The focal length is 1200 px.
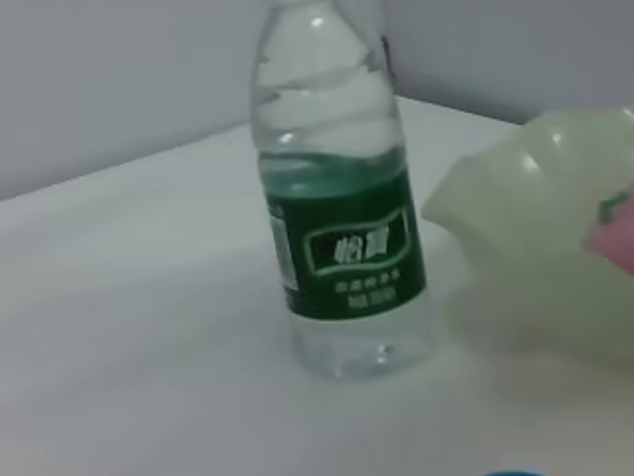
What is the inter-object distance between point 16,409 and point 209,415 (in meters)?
0.09

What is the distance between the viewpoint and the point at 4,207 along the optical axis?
0.82 meters

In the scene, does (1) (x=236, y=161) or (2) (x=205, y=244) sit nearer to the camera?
(2) (x=205, y=244)

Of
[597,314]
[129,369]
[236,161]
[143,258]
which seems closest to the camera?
[597,314]

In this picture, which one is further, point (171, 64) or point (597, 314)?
point (171, 64)

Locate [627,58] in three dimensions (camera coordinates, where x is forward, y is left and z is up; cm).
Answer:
(68.0, -17.6, 10.2)

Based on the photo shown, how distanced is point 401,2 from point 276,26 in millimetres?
461

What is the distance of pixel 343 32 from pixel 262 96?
0.132 feet

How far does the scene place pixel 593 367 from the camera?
0.47 metres

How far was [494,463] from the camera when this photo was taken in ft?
1.37

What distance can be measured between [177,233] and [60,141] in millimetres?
190

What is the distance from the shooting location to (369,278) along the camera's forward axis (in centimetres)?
47.1

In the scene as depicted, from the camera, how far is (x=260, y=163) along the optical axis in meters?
0.47

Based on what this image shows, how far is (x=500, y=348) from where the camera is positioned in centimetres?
49.7

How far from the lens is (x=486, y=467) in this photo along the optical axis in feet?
1.37

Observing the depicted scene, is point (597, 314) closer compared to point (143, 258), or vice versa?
point (597, 314)

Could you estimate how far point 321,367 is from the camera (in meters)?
0.50

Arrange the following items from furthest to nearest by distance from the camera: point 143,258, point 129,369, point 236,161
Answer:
point 236,161, point 143,258, point 129,369

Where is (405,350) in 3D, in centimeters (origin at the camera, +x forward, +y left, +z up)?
(48.9, -3.6, -4.5)

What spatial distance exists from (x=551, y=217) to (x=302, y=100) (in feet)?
0.52

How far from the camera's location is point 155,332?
0.58 m

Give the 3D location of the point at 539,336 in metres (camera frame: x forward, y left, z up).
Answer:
(0.501, -0.092, -0.040)

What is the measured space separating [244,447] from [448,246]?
0.642 ft
